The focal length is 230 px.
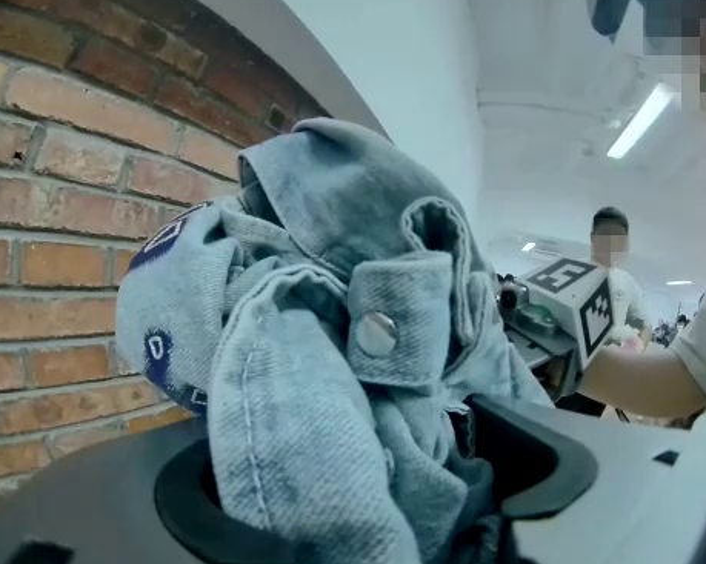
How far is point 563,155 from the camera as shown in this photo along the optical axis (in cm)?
179.3

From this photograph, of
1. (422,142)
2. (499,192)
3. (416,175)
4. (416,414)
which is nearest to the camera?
(416,414)

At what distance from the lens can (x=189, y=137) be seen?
26.3 cm

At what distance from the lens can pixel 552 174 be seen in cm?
207.4

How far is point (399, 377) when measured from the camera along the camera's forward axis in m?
0.076

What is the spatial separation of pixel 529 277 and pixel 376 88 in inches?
16.69

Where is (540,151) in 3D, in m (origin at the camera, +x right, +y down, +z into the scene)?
(2.164, -1.602, 2.023)

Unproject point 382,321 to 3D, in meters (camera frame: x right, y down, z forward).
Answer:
(0.010, 0.014, 0.078)

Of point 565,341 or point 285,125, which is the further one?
point 285,125

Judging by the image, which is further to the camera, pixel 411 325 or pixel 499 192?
pixel 499 192

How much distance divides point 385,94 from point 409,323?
1.670 ft

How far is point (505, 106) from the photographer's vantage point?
1.493m

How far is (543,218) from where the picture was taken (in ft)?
7.713

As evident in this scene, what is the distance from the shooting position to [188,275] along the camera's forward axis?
0.081 meters

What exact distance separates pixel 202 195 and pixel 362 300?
34.0 centimetres

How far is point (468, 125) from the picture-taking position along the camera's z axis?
1312 millimetres

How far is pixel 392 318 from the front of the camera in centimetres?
7.8

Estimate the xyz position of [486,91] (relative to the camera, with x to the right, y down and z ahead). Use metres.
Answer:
(1.079, -1.658, 1.461)

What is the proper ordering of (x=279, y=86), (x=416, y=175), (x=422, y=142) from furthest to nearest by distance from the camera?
(x=422, y=142), (x=279, y=86), (x=416, y=175)

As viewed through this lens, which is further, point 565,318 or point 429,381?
point 565,318

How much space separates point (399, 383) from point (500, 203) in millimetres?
3601

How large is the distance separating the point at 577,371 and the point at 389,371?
177 mm

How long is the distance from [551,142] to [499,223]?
132.8 cm
